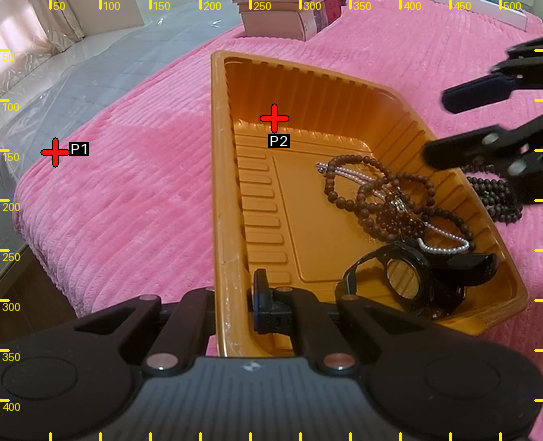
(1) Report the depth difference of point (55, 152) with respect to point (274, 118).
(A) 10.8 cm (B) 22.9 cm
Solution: (A) 10.8 cm
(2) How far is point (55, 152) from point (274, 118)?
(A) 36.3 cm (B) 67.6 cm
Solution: (A) 36.3 cm
